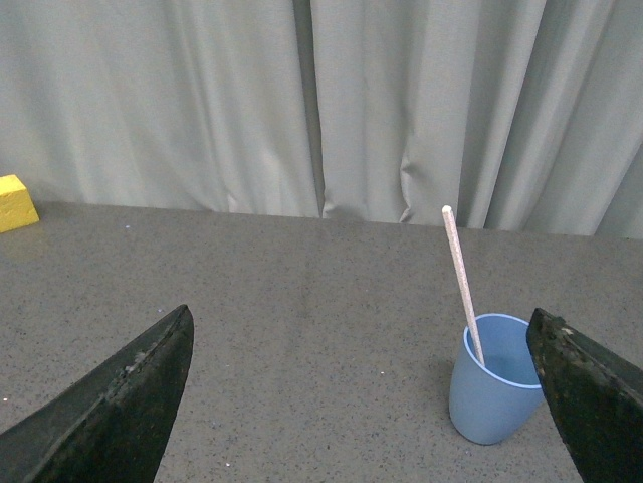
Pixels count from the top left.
Euclidean distance the surface at (x=320, y=307) to the surface at (x=348, y=33) - 14 inches
measured distance the surface at (x=142, y=295) to the surface at (x=199, y=66) - 13 inches
d(the surface at (x=138, y=454), the surface at (x=428, y=350)) - 17 inches
foreground pick, the surface at (x=290, y=148) vs the surface at (x=348, y=33) - the surface at (x=348, y=33)
the surface at (x=199, y=66) range from camera - 22 inches
the surface at (x=428, y=350) depth value - 18 inches
the surface at (x=142, y=295) or the surface at (x=138, y=454) in front - the surface at (x=138, y=454)
